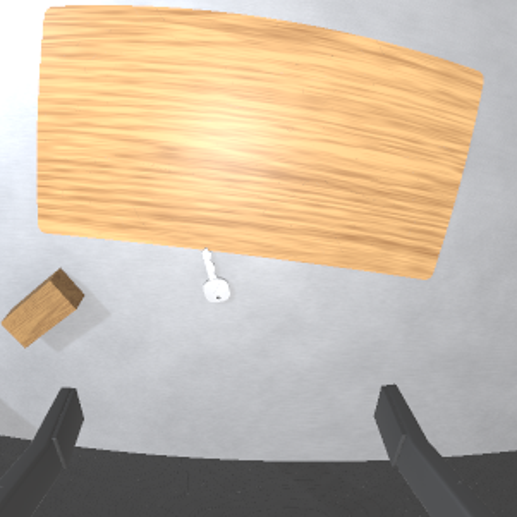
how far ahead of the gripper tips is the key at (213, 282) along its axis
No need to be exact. 29 cm
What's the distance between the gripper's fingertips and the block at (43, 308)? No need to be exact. 35 cm
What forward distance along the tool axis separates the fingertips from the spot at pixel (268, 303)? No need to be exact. 29 cm
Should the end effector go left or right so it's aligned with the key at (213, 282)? Left
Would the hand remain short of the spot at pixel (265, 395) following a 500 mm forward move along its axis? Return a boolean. False
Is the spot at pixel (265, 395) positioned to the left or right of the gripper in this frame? Right
